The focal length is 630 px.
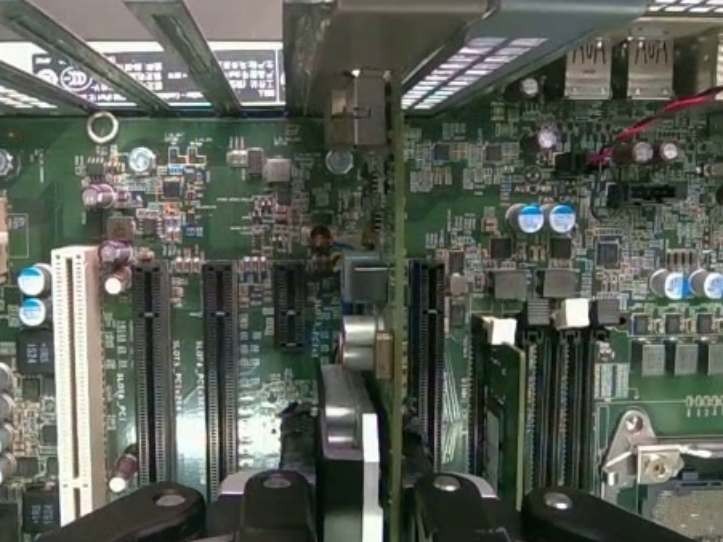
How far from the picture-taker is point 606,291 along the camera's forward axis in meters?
0.201

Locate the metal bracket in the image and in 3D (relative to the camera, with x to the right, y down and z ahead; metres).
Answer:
[359,56], at (0.000, -0.038, 0.109)

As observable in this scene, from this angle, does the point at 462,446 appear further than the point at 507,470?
Yes

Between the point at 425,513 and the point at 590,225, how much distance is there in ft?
0.415

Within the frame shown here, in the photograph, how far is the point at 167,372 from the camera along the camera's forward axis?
0.616 feet

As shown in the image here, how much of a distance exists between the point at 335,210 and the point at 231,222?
31 millimetres

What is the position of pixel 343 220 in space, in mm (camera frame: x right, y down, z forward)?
(-6, -15, 190)

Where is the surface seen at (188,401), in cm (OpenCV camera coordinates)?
(-5.2, 3.9, 19.0)

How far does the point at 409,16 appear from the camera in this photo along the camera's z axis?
0.280ft

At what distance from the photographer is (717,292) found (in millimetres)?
197

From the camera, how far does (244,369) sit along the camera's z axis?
0.627 ft

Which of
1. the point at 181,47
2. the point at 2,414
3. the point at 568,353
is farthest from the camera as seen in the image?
the point at 568,353

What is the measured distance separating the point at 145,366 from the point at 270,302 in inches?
1.65

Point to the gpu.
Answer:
(359, 329)

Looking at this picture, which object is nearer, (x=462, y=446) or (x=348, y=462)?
(x=348, y=462)

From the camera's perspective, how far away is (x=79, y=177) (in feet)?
0.588

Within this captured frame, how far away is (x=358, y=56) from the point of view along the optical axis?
0.358 feet

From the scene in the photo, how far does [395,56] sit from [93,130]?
11.0 cm

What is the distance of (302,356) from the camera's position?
0.633ft
